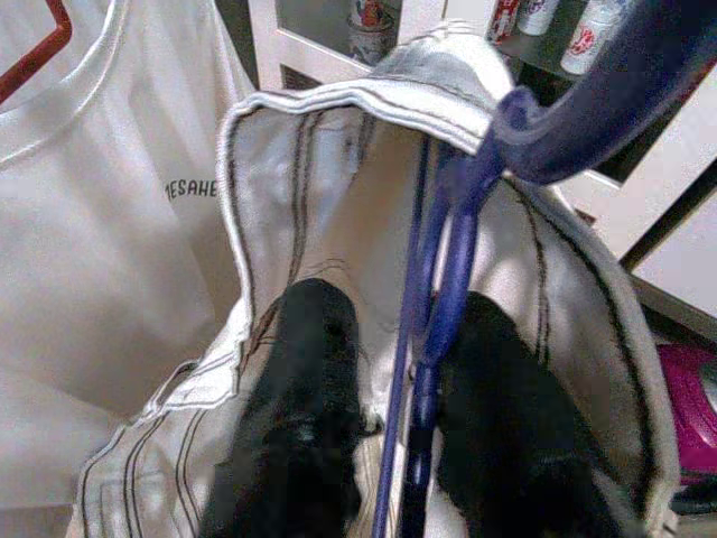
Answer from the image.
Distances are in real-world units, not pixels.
distance from the point at <114, 36> to the point at <95, 68> is roughly 22 millimetres
Checking the point at <580, 26> against the point at <592, 146>, the farther from the camera turns out to be the point at <580, 26>.
From where the picture was taken, the point at <29, 177> is about 237 millimetres away.
The point at <621, 390> and the point at <114, 36> differ in depth, and the closer of them is the point at <621, 390>.
The distance from the camera to the point at <106, 133> is 271 millimetres.
